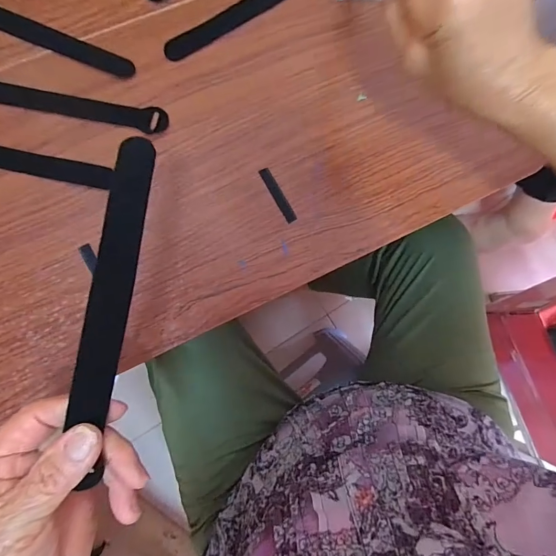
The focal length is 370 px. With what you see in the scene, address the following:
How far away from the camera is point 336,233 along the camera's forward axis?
13.05 inches

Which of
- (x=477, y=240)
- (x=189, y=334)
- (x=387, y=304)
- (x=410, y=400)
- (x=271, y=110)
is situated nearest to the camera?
(x=189, y=334)

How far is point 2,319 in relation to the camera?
301mm

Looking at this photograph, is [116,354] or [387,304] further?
[387,304]

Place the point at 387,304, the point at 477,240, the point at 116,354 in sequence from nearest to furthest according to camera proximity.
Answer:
the point at 116,354
the point at 387,304
the point at 477,240

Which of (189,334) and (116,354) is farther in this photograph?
(189,334)

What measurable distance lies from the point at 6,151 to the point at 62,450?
0.900ft

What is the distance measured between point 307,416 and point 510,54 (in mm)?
337

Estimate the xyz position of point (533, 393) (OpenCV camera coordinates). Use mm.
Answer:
(413, 187, 596)

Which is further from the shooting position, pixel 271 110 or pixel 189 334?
pixel 271 110

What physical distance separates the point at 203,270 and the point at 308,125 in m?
0.168

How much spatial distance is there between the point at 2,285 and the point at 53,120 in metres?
0.151

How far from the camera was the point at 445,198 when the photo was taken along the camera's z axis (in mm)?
348

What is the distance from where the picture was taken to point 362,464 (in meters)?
0.278

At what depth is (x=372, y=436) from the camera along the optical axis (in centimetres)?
32.0

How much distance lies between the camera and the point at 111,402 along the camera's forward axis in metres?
0.206

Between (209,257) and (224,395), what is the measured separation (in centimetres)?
16.3

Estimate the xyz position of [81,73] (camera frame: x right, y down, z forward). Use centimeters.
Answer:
(-17.8, -18.5, 33.4)

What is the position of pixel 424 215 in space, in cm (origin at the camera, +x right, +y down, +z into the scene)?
(13.7, -5.8, 34.5)

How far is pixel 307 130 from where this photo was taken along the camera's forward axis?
345 mm

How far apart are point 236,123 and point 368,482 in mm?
315

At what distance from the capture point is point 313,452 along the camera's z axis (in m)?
0.324

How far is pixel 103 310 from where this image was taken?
196mm
